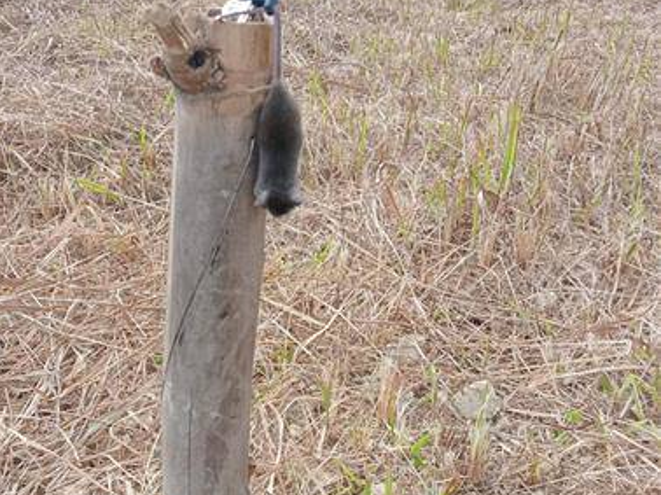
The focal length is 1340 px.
<question>Would you say the weathered wooden stake @ (x=212, y=345) lies more than 2 m from where the camera is? Return a boolean.</question>
<answer>false</answer>
<question>Can you tell me whether the gray rodent @ (x=278, y=140) or pixel (x=544, y=457) is closer to the camera? Answer in a sentence.</question>
<answer>Of the gray rodent @ (x=278, y=140) and pixel (x=544, y=457), the one in front from the camera's view is the gray rodent @ (x=278, y=140).</answer>
<question>How far is the gray rodent @ (x=278, y=140) away from the weathered wooden stake @ (x=212, y=345)? Answer in a sentence.</question>
<answer>A string stretched from the gray rodent @ (x=278, y=140) to the weathered wooden stake @ (x=212, y=345) would measure 0.17 m.</answer>
<question>Can you measure pixel (x=544, y=457) to pixel (x=502, y=446)? Answer in a sentence.</question>
<answer>Measured point to point, pixel (x=544, y=457) and pixel (x=502, y=446) are 0.05 m apart.</answer>
